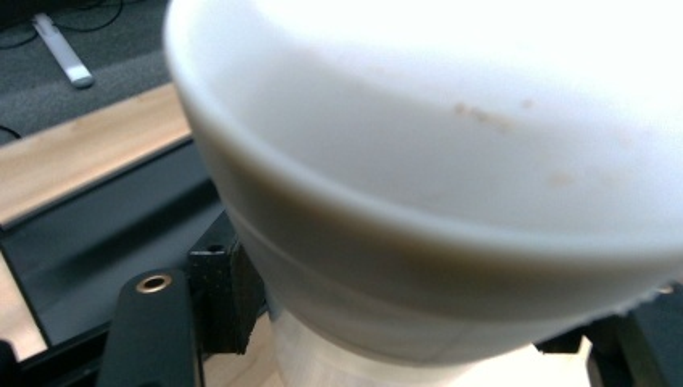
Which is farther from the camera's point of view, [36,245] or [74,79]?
[74,79]

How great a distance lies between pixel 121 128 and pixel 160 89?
2.93 inches

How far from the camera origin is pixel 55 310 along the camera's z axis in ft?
0.870

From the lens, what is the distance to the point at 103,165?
350 mm

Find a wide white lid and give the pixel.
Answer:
[435, 162]

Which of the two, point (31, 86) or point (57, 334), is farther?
point (31, 86)

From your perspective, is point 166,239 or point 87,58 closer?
point 166,239

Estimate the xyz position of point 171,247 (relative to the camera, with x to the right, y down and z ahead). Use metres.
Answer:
(-0.149, 0.048, 0.307)

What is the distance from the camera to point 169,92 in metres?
0.424

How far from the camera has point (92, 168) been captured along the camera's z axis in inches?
13.62

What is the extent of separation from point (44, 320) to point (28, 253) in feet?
0.211

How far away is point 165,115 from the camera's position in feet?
1.316

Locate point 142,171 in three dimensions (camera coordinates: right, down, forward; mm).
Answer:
(-200, -21, 351)

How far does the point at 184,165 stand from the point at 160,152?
3.3cm

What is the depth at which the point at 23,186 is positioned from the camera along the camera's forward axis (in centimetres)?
32.6

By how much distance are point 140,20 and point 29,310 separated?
1.845m

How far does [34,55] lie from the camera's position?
1447 mm

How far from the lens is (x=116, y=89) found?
4.551ft
